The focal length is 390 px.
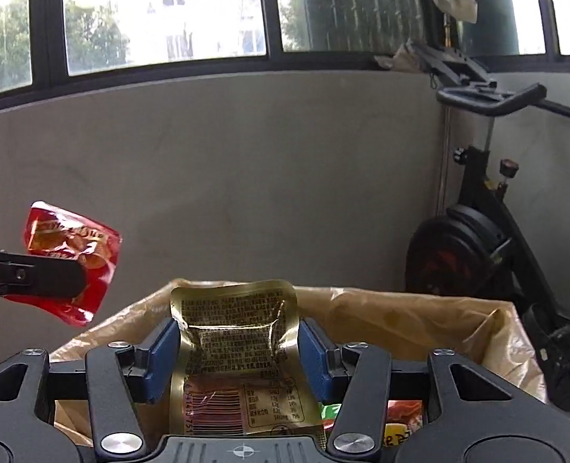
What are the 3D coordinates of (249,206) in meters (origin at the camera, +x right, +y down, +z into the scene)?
(-0.109, -0.076, 1.235)

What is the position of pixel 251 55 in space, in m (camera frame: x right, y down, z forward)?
(-0.106, -0.617, 1.292)

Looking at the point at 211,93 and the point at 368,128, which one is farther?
the point at 368,128

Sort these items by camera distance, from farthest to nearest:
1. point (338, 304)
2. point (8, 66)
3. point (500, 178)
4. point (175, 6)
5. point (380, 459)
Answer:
point (500, 178)
point (175, 6)
point (8, 66)
point (338, 304)
point (380, 459)

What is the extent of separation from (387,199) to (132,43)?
1073mm

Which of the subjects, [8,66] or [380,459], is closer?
[380,459]

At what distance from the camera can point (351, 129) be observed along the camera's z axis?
133.6 cm

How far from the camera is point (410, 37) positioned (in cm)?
158.5

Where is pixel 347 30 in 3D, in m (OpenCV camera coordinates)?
(0.276, -0.823, 1.476)

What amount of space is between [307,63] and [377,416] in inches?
56.23

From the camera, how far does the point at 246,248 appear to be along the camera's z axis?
126.3cm

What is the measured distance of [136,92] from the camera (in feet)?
3.35

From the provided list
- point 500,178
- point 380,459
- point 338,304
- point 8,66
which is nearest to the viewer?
point 380,459

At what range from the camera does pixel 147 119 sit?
41.39 inches

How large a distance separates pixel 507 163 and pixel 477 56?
2.545 ft

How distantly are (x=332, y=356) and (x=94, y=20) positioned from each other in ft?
4.47

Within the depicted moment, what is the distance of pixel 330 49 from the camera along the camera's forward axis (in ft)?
4.76

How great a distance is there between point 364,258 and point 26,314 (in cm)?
120.4

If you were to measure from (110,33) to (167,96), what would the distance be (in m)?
0.36

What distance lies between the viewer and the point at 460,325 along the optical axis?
0.28m

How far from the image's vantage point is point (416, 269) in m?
1.43

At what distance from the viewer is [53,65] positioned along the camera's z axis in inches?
40.58

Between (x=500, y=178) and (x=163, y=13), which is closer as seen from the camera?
(x=163, y=13)
